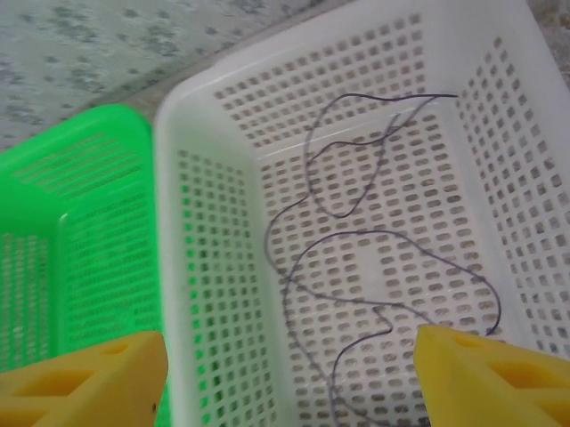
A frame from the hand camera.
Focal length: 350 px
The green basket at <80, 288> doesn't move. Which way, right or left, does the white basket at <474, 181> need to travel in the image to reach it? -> left
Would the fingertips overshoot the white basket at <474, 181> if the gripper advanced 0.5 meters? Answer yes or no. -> yes
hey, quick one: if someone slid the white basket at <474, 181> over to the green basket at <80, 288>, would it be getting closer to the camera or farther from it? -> farther
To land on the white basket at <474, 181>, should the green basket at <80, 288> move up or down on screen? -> up
